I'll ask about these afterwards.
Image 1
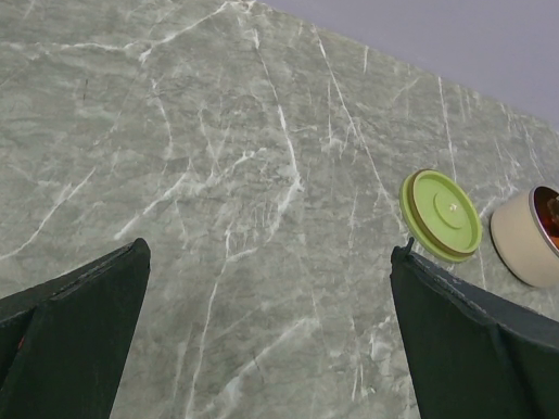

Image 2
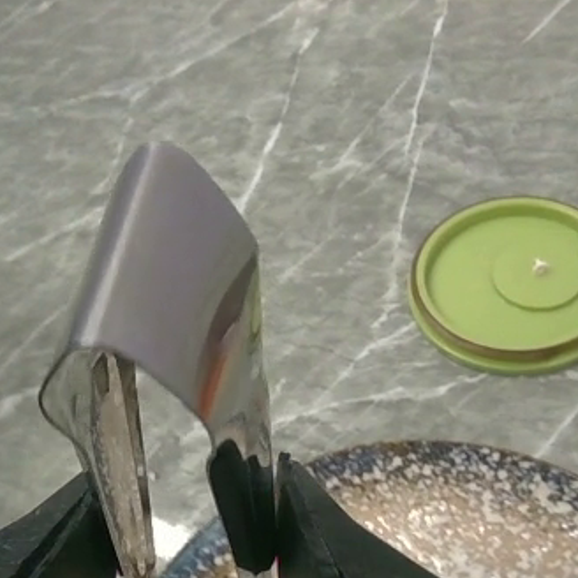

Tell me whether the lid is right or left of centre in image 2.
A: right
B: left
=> A
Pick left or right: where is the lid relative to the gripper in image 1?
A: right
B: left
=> A
